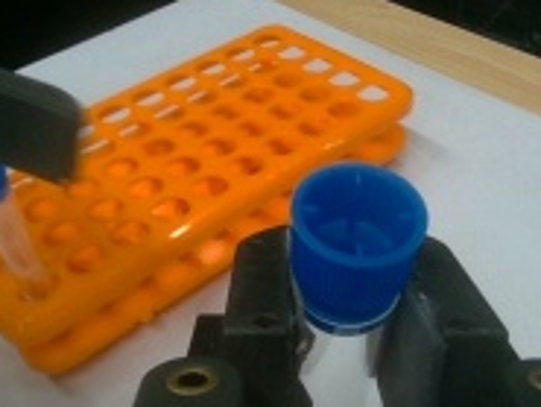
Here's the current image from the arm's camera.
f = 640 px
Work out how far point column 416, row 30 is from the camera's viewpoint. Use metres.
0.543
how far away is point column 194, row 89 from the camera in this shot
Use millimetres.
370
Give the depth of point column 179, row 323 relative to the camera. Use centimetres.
30.2
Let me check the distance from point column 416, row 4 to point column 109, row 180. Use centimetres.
142.1
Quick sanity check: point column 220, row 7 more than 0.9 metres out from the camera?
no
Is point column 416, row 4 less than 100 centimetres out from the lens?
no
